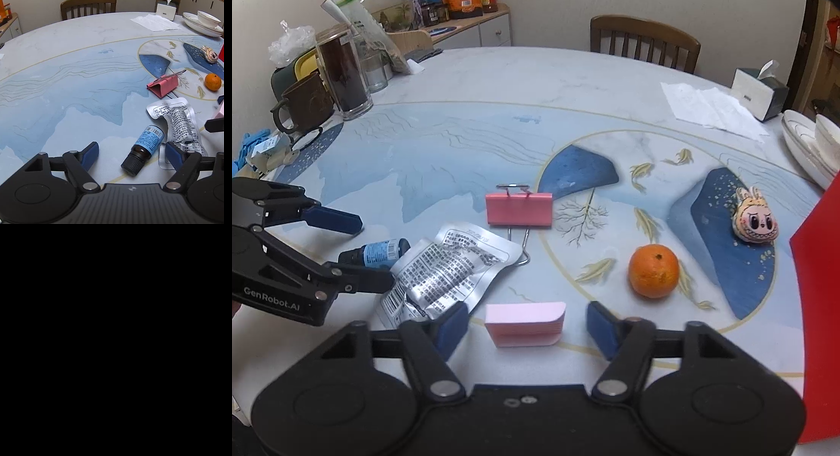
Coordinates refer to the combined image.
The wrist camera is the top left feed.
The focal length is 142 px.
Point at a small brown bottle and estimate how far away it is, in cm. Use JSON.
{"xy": [143, 151], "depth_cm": 14.7}
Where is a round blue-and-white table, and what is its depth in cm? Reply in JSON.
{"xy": [57, 90], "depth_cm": 21.9}
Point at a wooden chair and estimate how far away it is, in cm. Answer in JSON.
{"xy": [88, 0], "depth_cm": 84.2}
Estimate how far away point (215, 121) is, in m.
0.161
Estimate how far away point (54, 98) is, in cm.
20.7
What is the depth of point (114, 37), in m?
0.354
